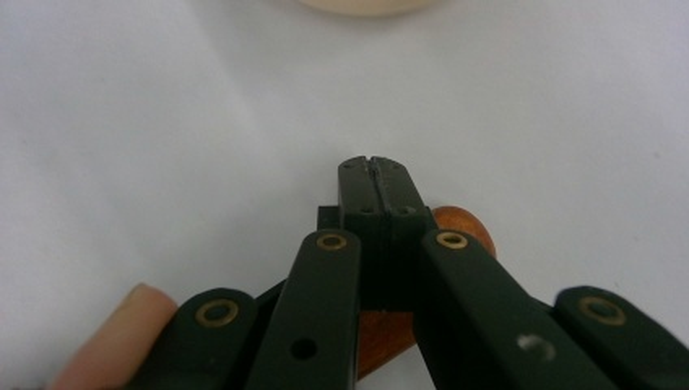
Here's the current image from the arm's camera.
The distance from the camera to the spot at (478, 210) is 0.124 meters.
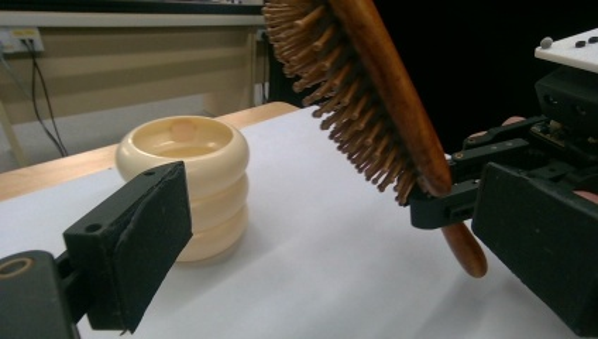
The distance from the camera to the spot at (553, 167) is 0.183 meters.
